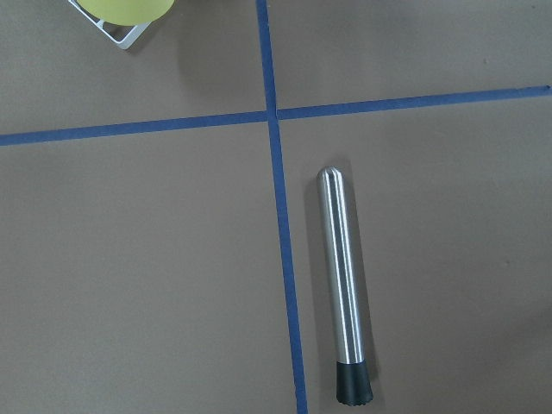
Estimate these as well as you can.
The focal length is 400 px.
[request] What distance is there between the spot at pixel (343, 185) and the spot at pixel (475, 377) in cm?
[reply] 22.1 cm
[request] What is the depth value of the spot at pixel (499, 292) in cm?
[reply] 37.8 cm
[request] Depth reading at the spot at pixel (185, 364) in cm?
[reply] 36.8 cm
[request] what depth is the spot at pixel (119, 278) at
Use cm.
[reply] 36.6 cm
